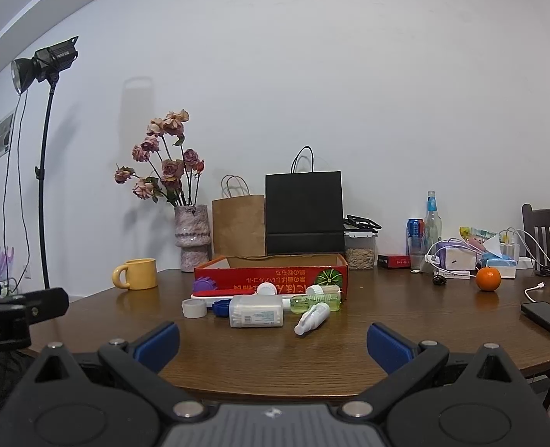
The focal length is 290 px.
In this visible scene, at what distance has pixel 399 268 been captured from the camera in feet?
2.935

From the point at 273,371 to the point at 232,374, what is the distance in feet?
0.151

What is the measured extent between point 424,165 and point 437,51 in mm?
567

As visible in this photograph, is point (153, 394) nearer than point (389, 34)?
Yes

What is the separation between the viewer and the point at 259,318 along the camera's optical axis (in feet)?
1.395

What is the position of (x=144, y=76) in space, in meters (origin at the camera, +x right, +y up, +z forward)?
(-0.617, 0.723, 1.157)

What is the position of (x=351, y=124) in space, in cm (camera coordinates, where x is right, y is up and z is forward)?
(28.3, 37.6, 101.4)

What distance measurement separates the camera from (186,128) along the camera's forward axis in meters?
1.117

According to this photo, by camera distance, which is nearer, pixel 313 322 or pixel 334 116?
pixel 313 322

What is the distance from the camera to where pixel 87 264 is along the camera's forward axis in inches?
47.65

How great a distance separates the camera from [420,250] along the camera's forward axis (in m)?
0.860

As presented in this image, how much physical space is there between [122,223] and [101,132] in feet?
1.605

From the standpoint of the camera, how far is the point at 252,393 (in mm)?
248

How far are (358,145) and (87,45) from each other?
1.689 metres

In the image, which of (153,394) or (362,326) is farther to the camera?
(362,326)

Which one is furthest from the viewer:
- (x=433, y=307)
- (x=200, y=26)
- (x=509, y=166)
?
(x=200, y=26)

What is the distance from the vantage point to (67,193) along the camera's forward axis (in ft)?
4.043

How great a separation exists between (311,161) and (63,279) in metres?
1.402

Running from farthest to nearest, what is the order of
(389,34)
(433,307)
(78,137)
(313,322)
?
(78,137) > (389,34) > (433,307) > (313,322)

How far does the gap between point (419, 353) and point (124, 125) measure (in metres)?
1.424

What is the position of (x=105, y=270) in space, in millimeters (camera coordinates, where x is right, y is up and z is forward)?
(-812, -206, 1191)

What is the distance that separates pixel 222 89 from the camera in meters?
1.092

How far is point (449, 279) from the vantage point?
0.681m
